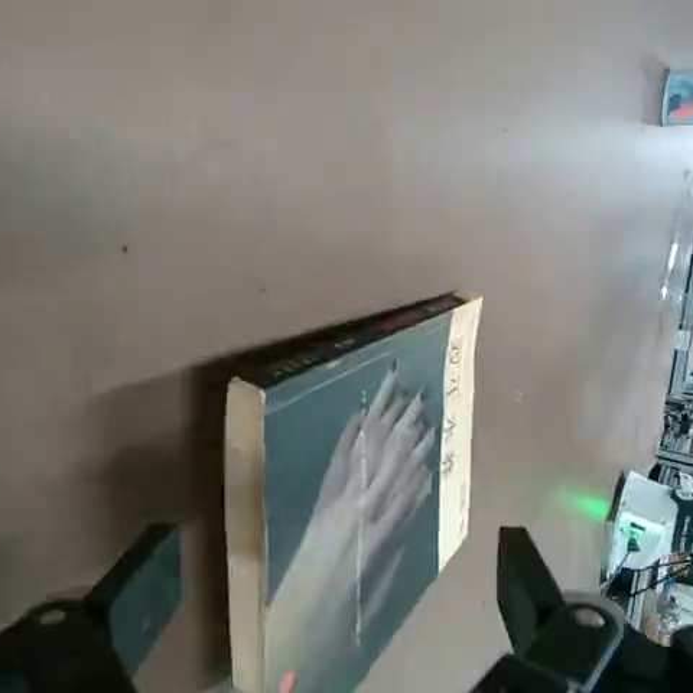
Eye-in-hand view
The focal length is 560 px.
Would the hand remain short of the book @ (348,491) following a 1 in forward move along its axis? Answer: yes
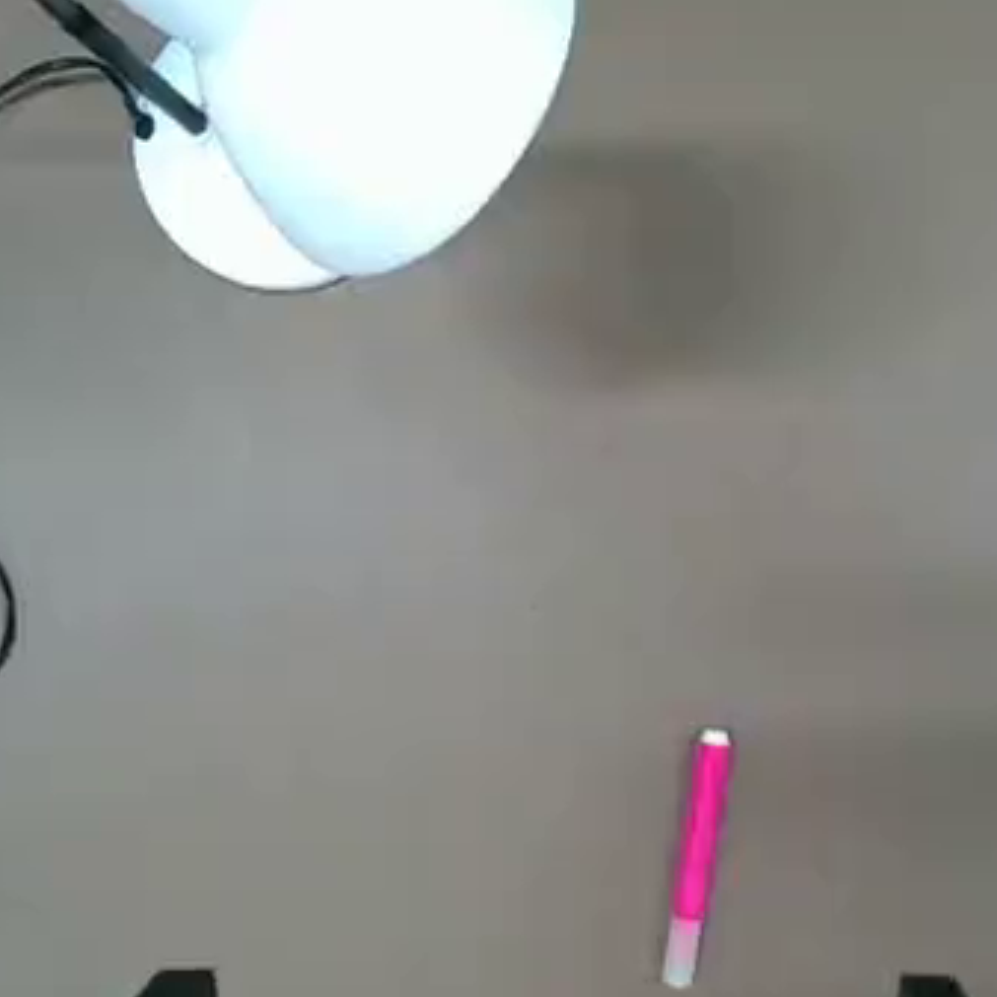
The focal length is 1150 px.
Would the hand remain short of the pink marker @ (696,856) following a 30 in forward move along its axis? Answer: no
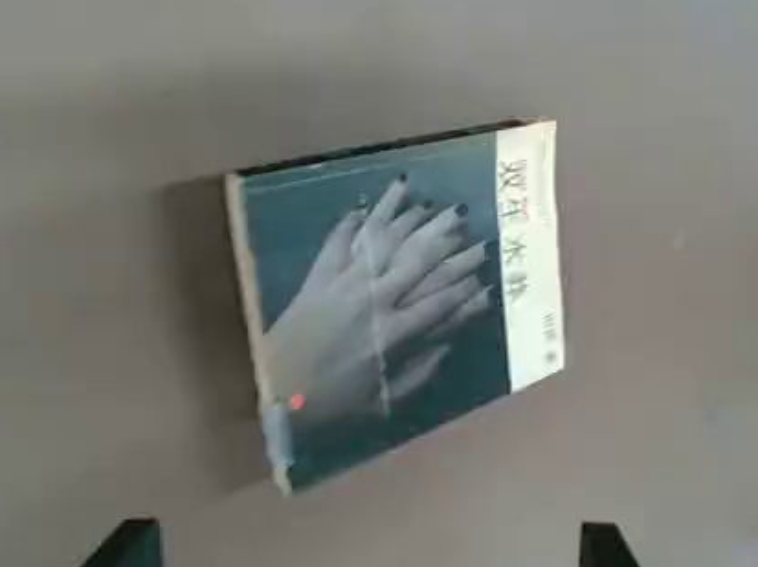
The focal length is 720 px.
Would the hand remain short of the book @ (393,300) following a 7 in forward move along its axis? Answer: yes
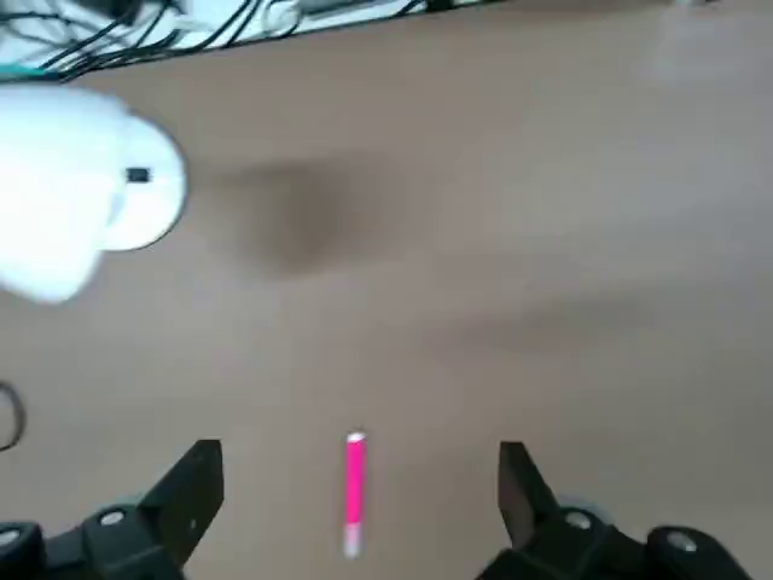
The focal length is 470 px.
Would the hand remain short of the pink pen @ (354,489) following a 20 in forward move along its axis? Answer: no
